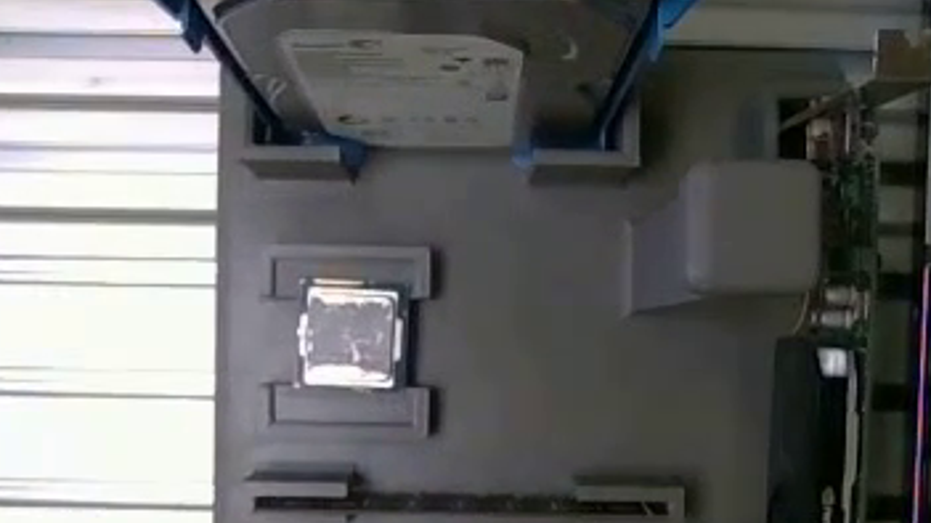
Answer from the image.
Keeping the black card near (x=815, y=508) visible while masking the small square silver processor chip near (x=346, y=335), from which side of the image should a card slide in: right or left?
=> Left.
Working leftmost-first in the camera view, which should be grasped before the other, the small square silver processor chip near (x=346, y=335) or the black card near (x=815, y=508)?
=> The small square silver processor chip.
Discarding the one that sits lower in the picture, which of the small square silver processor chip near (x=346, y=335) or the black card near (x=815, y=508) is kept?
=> The small square silver processor chip.
